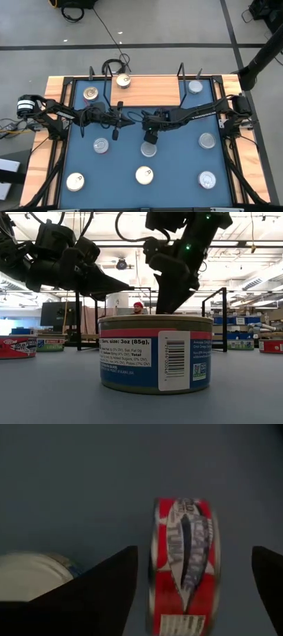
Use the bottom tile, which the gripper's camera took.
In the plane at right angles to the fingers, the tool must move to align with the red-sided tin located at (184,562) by 0.6 cm to the left and 0.3 cm down.
